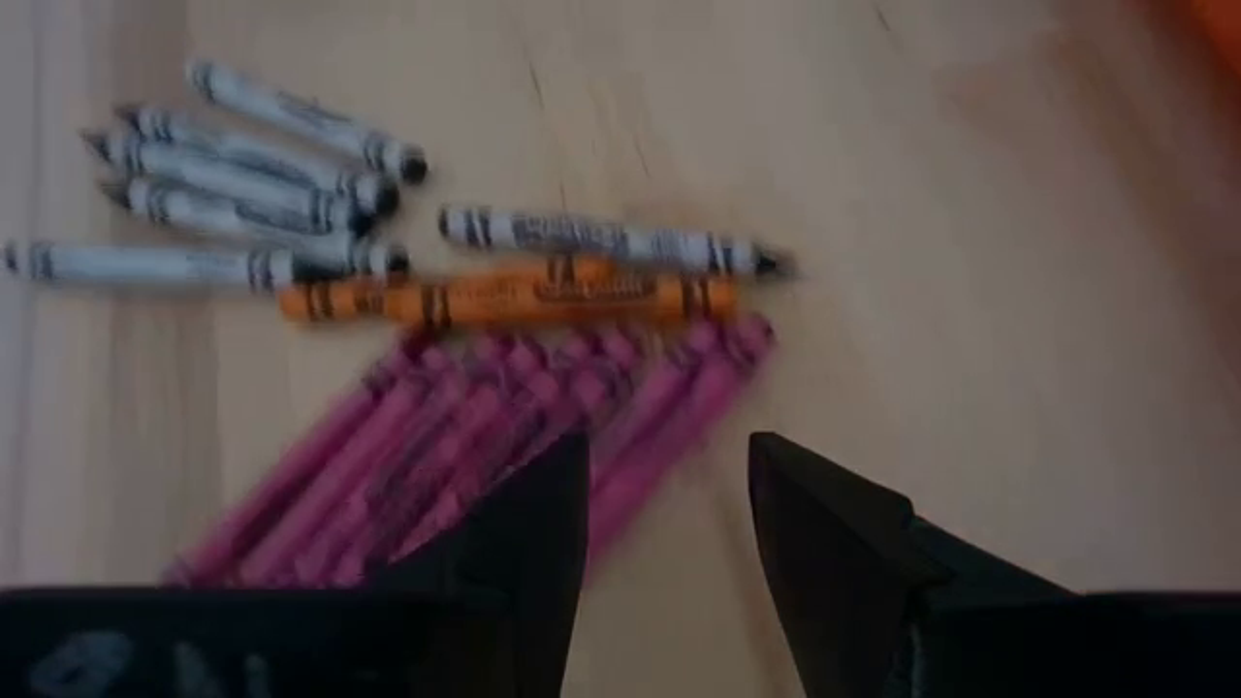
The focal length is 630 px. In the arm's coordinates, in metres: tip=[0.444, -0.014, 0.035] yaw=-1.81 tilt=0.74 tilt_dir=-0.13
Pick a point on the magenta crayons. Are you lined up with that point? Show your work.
Magenta crayons: pixel (485, 427)
Going straight down, the gripper lands at: (686, 497)
Offset right in the image ≈ -0.045 m
Offset up in the image ≈ 0.015 m
Image right, in the arm's axes = (cos(yaw), sin(yaw)) = (cos(-1.81), sin(-1.81)) = (-0.237, -0.972)
Image up, in the arm's axes = (-sin(yaw), cos(yaw)) = (0.972, -0.237)
Move = offset right × image right + offset up × image up = -0.045 × (-0.237, -0.972) + 0.015 × (0.972, -0.237) = (0.025, 0.040) m
Goal = tip + move = (0.444, -0.014) + (0.025, 0.040) = (0.469, 0.026) m
Length of the move = √(0.025² + 0.040²) = 0.047 m
Lined up (within 0.02 m)? 0.047 ≥ 0.02, so no
